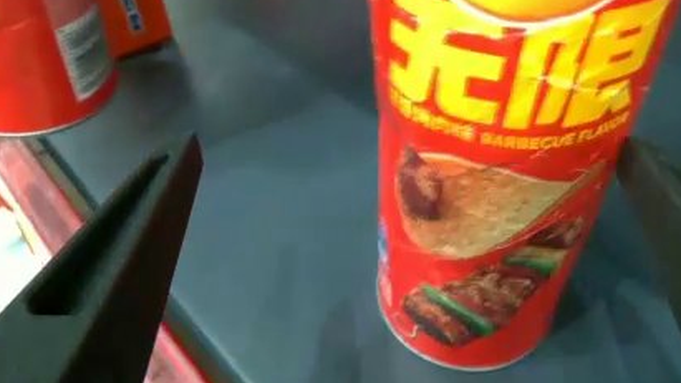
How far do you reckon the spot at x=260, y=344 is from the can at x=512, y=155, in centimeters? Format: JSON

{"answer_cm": 12.6}

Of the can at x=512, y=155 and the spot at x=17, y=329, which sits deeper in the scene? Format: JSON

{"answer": "can at x=512, y=155"}

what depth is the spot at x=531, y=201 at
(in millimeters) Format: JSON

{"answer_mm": 121}

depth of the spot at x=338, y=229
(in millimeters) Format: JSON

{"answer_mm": 232}

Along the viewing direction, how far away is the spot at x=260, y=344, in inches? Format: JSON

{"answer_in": 7.9}

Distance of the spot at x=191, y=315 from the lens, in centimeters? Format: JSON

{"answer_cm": 21.1}

